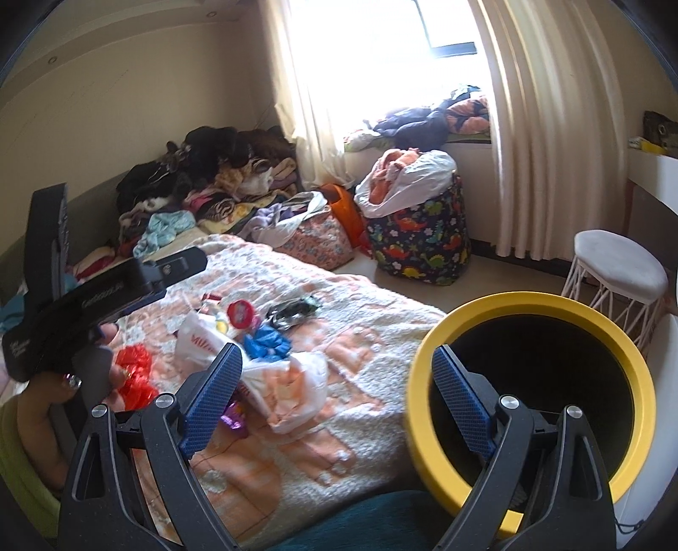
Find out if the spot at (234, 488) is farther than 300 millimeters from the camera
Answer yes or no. no
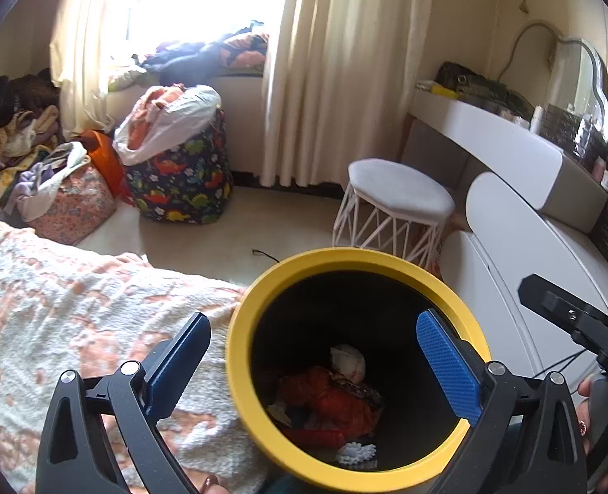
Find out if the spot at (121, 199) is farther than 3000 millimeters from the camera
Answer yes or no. no
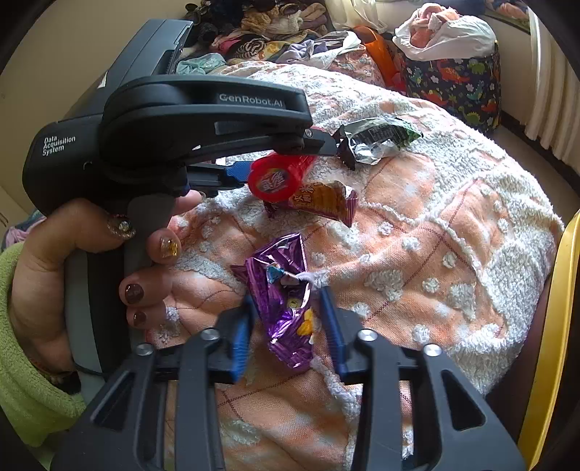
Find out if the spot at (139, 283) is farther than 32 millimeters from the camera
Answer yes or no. yes
